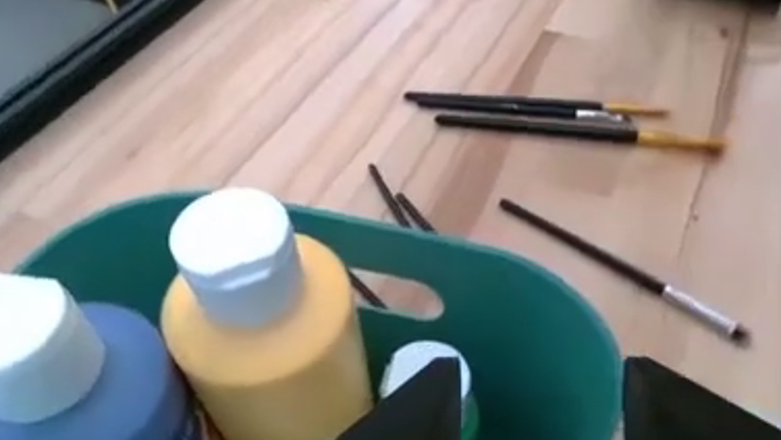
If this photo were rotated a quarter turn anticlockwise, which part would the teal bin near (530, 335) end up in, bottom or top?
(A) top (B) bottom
(A) top
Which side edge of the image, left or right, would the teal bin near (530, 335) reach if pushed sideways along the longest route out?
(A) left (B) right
(A) left
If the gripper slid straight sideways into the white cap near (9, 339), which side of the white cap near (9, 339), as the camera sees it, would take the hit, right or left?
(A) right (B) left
(A) right
